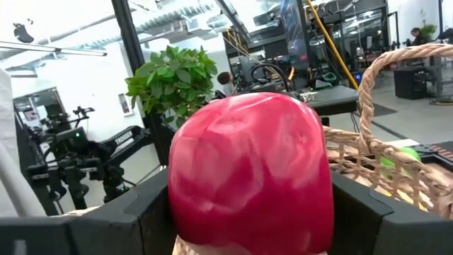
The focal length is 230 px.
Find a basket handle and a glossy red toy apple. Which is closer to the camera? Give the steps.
Basket handle: pixel (425, 50), depth ≈ 19.7 cm
Glossy red toy apple: pixel (250, 184), depth ≈ 6.7 cm
Depths: 6.7 < 19.7
Answer: glossy red toy apple
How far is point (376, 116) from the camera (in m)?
3.59
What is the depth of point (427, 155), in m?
0.58
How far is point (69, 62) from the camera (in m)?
4.78
